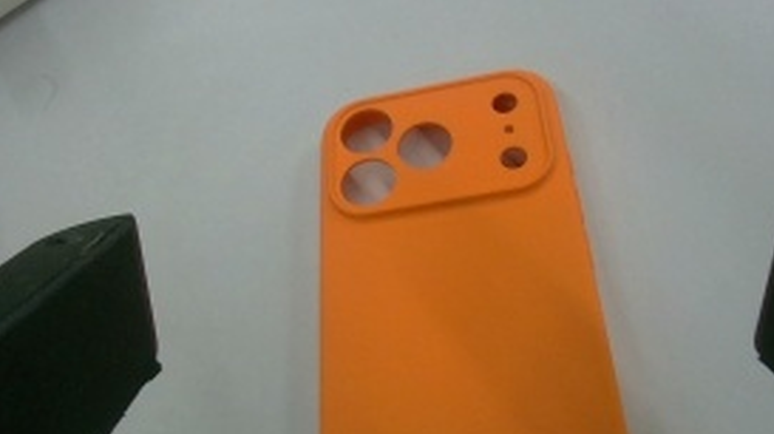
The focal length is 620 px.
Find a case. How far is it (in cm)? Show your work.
Pixel: (469, 361)
Opposite edges: (321, 329), (605, 329)
Size in the image = 605 - 321 = 284 px
True size ≈ 7.4 cm
Depth = focal length · true size / size in the image = 620 · 7.4 / 284 = 16.2 cm
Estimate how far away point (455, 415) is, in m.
0.15
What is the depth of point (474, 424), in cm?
14.8
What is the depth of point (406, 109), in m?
0.19
